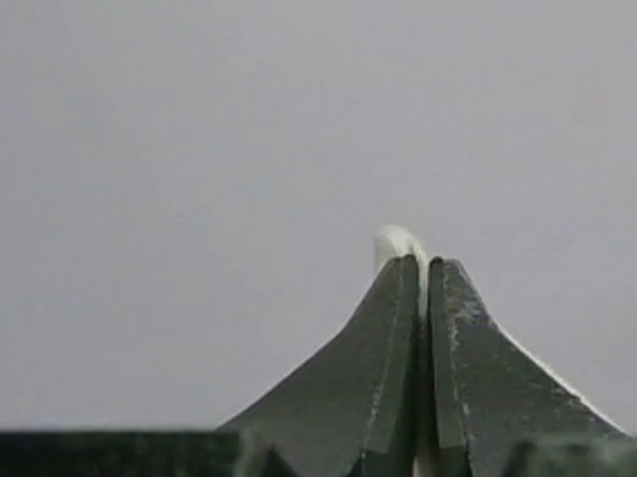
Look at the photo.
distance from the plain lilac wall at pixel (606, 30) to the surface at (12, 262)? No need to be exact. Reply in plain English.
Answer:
Roughly 35 cm in a straight line.
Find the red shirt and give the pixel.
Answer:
I can't spot any red shirt.
